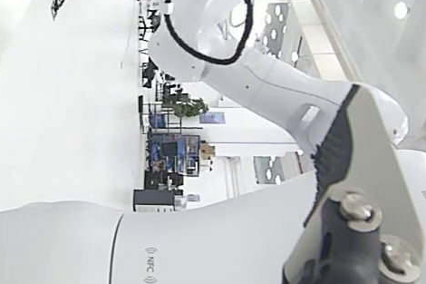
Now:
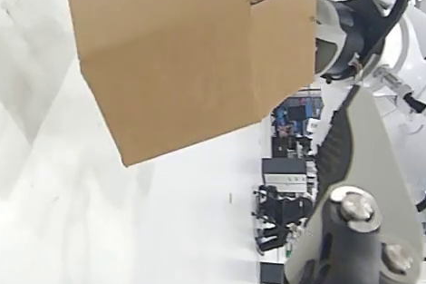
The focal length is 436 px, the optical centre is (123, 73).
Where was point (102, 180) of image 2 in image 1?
out of view
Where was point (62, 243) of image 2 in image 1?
out of view
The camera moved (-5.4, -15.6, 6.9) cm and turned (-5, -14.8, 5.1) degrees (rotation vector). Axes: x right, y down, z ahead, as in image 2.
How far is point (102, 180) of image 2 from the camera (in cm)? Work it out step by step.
Same point in image 1: out of view, so can't triangulate
Depth ≈ 35.9 cm
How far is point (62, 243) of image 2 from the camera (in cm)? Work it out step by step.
Same point in image 1: out of view, so can't triangulate
Depth ≈ 29.7 cm
